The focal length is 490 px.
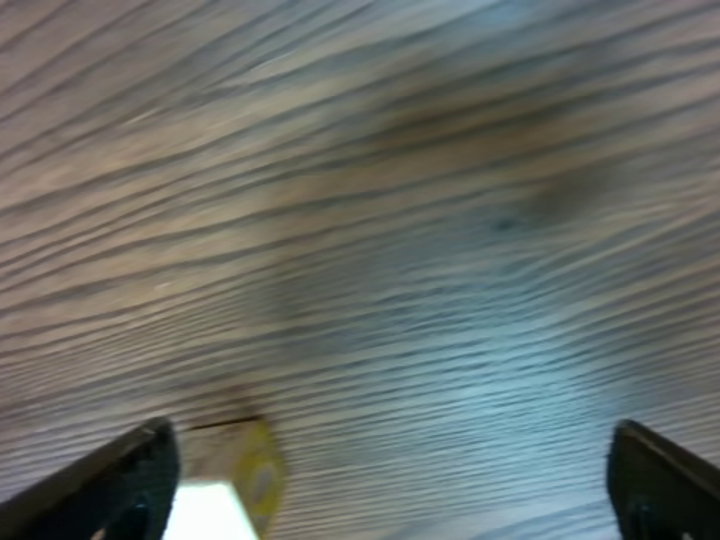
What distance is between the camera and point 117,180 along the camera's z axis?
149 mm

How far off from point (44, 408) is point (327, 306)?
122 mm

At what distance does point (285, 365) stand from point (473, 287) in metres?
0.07

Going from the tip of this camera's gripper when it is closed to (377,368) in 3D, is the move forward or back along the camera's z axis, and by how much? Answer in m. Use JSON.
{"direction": "forward", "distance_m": 0.063}

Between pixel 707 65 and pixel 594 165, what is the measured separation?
0.03 meters

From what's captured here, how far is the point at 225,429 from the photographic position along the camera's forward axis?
17.4cm

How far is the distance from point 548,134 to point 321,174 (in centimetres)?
6.2

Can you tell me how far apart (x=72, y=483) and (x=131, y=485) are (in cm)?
1.3

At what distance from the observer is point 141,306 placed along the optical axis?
164mm

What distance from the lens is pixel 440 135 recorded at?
0.13m

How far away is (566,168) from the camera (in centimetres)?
12.5

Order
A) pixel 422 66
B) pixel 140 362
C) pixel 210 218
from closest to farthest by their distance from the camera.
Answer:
pixel 422 66 < pixel 210 218 < pixel 140 362

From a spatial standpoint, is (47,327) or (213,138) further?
(47,327)

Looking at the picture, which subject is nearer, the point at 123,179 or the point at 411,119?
the point at 411,119

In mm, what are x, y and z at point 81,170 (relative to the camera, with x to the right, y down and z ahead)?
(-83, -30, 150)

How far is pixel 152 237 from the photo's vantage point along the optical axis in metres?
0.15

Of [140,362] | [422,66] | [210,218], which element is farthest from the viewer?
[140,362]

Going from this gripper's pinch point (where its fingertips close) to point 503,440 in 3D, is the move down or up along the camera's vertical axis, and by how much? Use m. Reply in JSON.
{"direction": "down", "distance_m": 0.022}

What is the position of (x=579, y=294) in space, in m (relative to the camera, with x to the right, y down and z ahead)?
(0.064, 0.007, 0.137)

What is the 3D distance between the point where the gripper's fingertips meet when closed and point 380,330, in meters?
0.06

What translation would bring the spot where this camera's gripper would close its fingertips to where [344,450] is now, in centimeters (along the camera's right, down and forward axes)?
(-1.1, 2.9, 7.8)

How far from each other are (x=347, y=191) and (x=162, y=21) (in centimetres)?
6.5

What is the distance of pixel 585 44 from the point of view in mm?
113

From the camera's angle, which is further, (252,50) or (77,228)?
(77,228)

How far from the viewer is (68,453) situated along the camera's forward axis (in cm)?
19.7

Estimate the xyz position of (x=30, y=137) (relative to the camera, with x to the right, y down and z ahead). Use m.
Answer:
(-0.097, -0.039, 0.149)

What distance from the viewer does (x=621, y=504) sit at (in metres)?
0.09
